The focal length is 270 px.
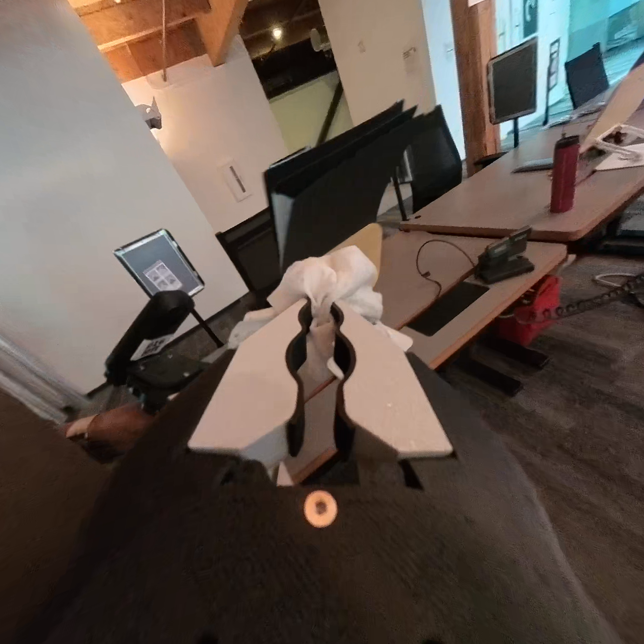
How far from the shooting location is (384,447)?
6.5 cm

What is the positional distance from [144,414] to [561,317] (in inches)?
49.69

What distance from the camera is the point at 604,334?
131.0 centimetres

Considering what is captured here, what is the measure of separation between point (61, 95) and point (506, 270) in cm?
353.0

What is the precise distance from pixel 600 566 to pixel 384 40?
19.118 feet

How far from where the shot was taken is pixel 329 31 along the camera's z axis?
4.631 meters

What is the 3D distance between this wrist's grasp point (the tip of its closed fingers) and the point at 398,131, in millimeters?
418

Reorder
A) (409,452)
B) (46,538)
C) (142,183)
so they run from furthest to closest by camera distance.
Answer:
(142,183), (46,538), (409,452)

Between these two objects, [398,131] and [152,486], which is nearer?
[152,486]

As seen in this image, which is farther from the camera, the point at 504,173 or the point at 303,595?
the point at 504,173

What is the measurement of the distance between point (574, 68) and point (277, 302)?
2.908m

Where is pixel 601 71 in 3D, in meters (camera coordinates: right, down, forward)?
(1.944, -1.746, 1.881)

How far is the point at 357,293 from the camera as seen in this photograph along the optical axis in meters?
0.147

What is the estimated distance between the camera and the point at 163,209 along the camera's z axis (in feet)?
9.260

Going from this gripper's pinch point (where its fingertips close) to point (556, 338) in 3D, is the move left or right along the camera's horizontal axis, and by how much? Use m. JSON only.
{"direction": "right", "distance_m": 1.207}

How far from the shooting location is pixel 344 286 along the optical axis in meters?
0.138

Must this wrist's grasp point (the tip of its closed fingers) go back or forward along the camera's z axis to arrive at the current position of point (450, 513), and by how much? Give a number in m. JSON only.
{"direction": "back", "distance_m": 0.103}

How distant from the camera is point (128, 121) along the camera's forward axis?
8.177 ft

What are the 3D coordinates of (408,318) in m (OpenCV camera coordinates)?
(0.276, -0.012, 0.859)

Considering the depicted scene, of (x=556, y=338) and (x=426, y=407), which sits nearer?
(x=426, y=407)

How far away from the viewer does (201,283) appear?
53.73 inches

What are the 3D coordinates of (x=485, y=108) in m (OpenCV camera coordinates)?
(1.120, -1.465, 1.854)

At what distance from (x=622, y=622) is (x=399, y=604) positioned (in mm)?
1242

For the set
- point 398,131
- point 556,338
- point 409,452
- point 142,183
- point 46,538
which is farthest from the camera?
point 142,183

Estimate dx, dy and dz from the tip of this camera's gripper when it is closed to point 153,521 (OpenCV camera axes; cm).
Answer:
(-3.2, 5.2, -10.2)

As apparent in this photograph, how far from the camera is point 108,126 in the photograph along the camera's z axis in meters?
2.442

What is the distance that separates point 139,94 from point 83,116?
292.0 cm
